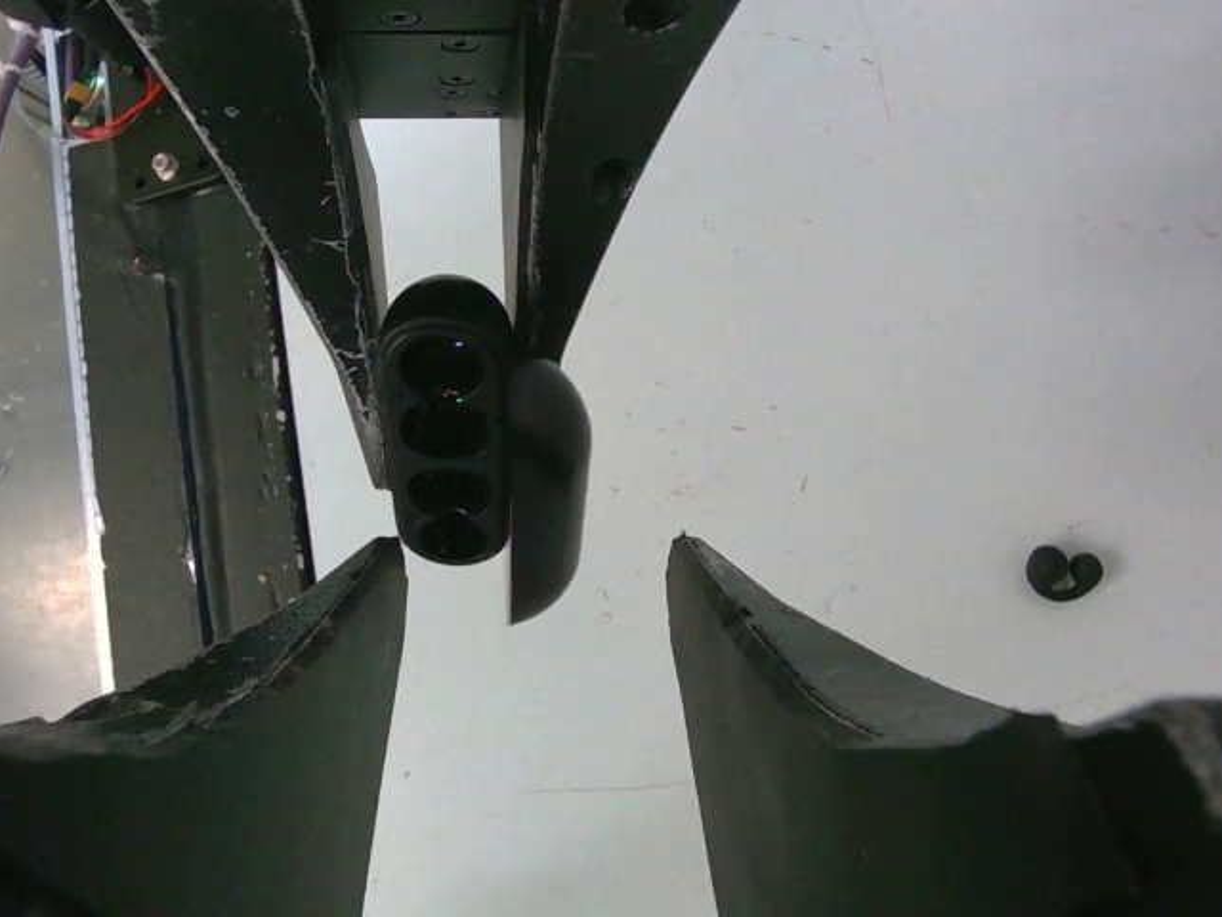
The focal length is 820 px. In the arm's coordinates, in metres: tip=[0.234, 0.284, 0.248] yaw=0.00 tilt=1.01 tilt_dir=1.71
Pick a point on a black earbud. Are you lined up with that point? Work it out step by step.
Black earbud: at (1064, 581)
Going straight down, the gripper lands at: (538, 556)
Gap right in the picture ~ 0.169 m
Gap up in the picture ~ -0.011 m
Picture right, in the arm's axes = (cos(yaw), sin(yaw)) = (cos(0.00), sin(0.00)) = (1.000, 0.000)
Picture up, in the arm's axes = (-sin(yaw), cos(yaw)) = (0.000, 1.000)
Move = gap right * picture right + gap up * picture up = 0.169 * (1.000, 0.000) + (-0.011) * (0.000, 1.000) = (0.169, -0.011) m
Target = tip + move = (0.234, 0.284) + (0.169, -0.011) = (0.403, 0.273) m
Length of the move = sqrt(0.169**2 + (-0.011)**2) = 0.169 m
Lined up (within 0.02 m)? 0.169 >= 0.02, so no
